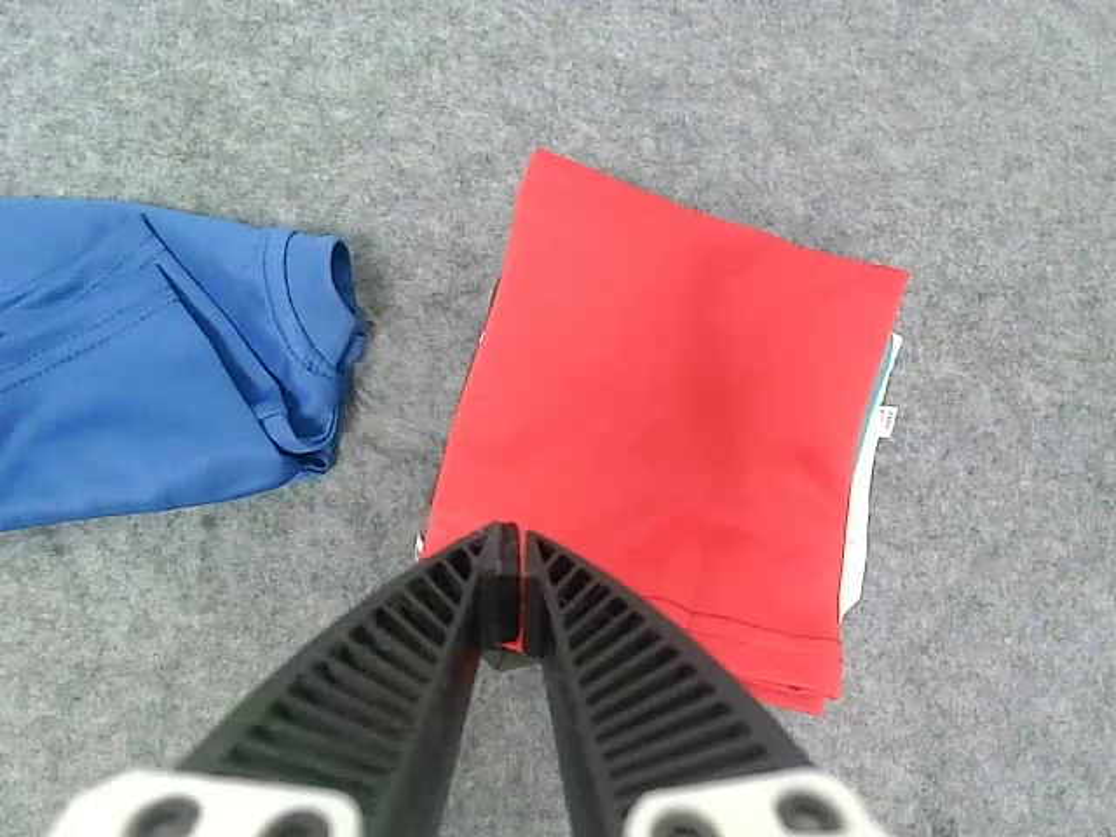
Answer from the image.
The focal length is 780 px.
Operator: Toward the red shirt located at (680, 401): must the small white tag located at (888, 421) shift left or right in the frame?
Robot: left
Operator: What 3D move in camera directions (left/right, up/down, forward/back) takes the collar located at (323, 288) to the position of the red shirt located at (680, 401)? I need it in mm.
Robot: right: 132 millimetres, then down: 42 millimetres, then back: 9 millimetres
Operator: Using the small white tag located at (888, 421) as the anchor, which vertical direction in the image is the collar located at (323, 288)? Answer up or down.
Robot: up
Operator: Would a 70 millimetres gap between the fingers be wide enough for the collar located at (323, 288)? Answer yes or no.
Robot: yes
